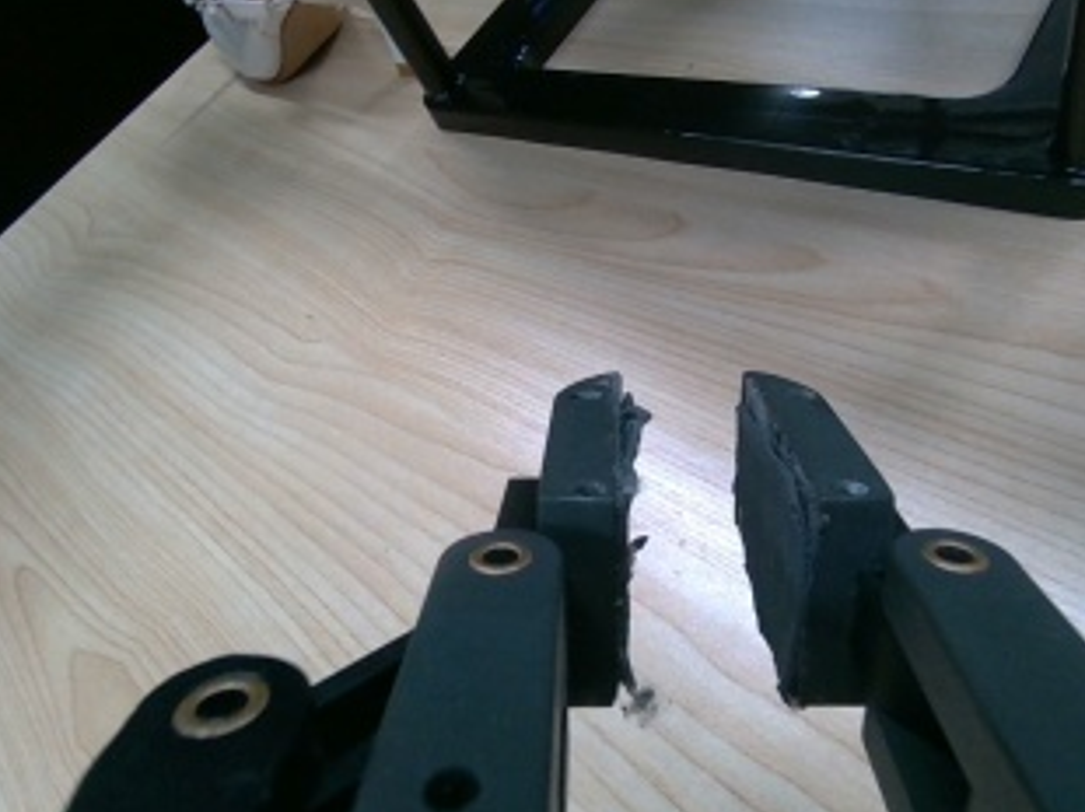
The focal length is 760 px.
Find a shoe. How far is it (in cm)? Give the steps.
Location: (271, 19)
Edge pixels: (208, 31), (337, 31)
Size in the image = 337 − 208 = 129 px
Real size ≈ 6.7 cm
Depth = focal length × real size ÷ size in the image = 760 × 6.7 ÷ 129 = 39.5 cm
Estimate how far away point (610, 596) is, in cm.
7.8
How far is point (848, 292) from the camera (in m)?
0.21
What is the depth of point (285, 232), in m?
0.34
